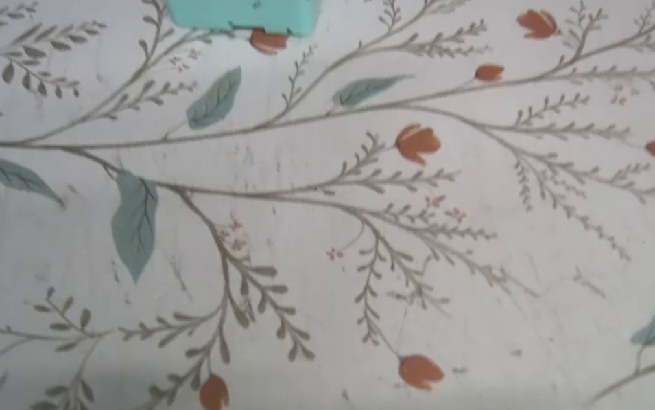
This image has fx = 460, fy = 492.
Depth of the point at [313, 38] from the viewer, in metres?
0.193
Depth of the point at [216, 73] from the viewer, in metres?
0.184
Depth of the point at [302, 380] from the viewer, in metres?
0.123
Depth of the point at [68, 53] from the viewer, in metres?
0.191
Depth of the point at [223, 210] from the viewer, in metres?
0.151
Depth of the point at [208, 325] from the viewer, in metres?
0.131
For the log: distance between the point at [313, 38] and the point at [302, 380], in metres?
0.127
